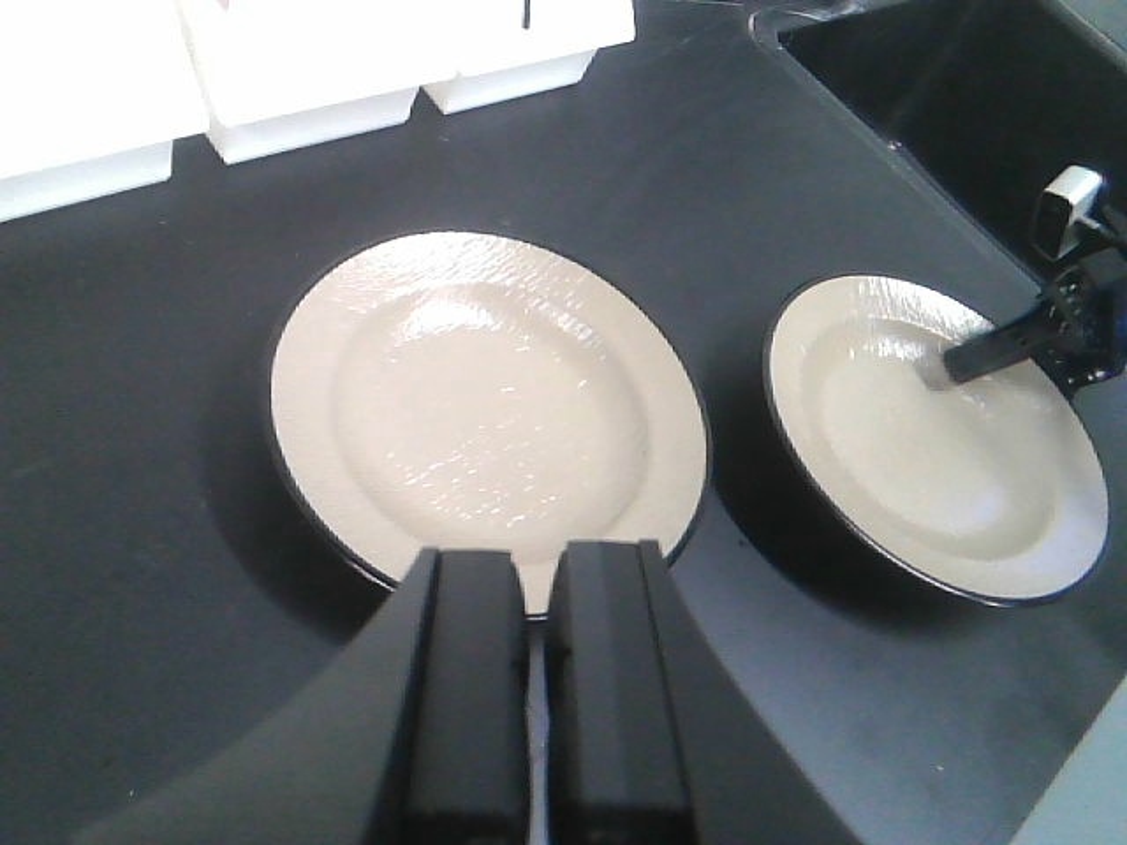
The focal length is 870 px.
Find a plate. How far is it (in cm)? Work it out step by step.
Pixel: (476, 396)
Edge pixels: (271, 376), (705, 463)
Size in the image = sqrt((705 - 271)^2 + (463 - 376)^2) = 443 px
Actual size: about 20.6 cm
Distance from the camera = focal length * actual size / size in the image = 870 * 20.6 / 443 = 40.5 cm
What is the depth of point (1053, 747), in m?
0.468
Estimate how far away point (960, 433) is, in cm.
54.7
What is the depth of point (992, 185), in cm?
108.7
